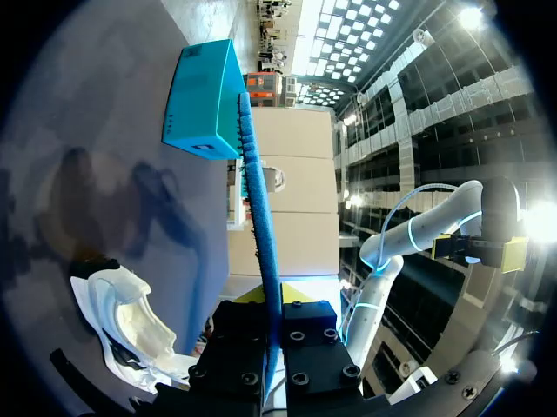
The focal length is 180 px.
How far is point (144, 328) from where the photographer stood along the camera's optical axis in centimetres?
19.3

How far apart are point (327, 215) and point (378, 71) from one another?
576.6 centimetres

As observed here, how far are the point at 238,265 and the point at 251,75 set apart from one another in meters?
3.968

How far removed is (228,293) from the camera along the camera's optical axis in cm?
219.4

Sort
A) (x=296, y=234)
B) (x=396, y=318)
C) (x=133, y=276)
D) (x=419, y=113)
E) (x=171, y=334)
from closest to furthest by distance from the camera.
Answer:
(x=133, y=276) < (x=171, y=334) < (x=296, y=234) < (x=419, y=113) < (x=396, y=318)

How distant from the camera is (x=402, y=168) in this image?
156.28 inches

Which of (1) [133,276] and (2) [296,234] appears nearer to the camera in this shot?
(1) [133,276]

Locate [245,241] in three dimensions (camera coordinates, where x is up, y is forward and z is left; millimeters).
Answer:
(-357, 2213, 380)

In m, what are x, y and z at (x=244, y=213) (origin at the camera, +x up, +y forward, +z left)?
(-0.005, 1.966, 0.354)

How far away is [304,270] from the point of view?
2.247 m

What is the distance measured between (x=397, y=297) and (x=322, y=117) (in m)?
4.807

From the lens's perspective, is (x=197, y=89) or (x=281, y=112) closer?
(x=197, y=89)

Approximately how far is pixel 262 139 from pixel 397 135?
4.058 meters

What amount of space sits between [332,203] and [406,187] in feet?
10.090

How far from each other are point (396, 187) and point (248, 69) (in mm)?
5409

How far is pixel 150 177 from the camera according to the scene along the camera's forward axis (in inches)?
12.60

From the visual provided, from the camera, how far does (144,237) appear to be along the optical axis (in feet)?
1.011

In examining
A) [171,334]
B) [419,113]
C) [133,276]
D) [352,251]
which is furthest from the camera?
[352,251]

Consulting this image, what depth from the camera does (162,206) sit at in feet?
1.244

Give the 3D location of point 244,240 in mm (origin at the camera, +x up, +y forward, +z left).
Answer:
(-336, 2212, 401)

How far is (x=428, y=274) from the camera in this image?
2999 millimetres

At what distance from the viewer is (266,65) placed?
4863 mm

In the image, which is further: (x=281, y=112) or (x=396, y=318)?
(x=396, y=318)
